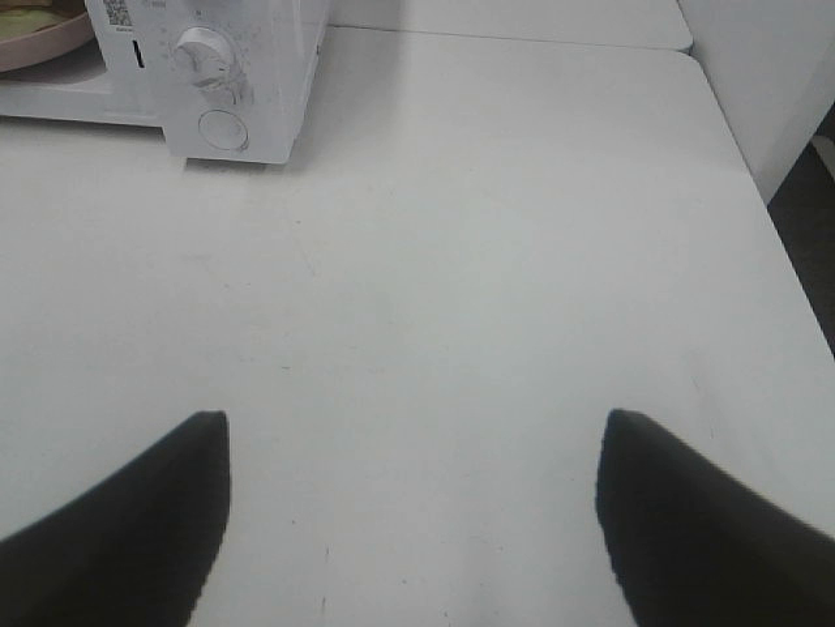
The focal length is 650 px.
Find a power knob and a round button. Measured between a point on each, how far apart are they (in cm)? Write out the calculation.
Power knob: at (204, 55), depth ≈ 42.7 cm
Round button: at (222, 127), depth ≈ 49.1 cm
Difference across the image ≈ 3.1 cm
Depth difference = 49.1 − 42.7 = 6.4 cm
Distance = √(difference across the image² + depth difference²) = √(3.1² + 6.4²) = 7.1 cm
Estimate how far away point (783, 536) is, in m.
0.078
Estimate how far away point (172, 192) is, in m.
0.514
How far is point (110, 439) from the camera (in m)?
0.381
